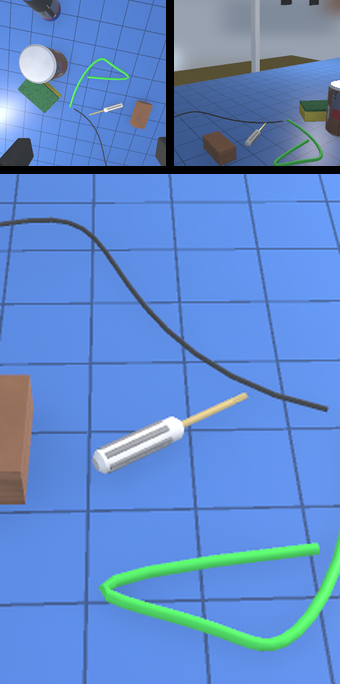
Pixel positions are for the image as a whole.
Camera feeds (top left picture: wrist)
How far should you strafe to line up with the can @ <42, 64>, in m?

Roughly 0.094 meters to the left.

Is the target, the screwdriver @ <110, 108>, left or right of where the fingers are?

Confirmed: right.

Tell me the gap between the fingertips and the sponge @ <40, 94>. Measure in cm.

roughly 27.8 centimeters

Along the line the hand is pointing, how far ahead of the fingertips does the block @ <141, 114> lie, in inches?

The block @ <141, 114> is 9.2 inches ahead.

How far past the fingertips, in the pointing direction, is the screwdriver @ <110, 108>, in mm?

About 250 millimeters, forward only.

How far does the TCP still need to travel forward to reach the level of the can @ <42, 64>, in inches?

That'd be 6.5 inches.

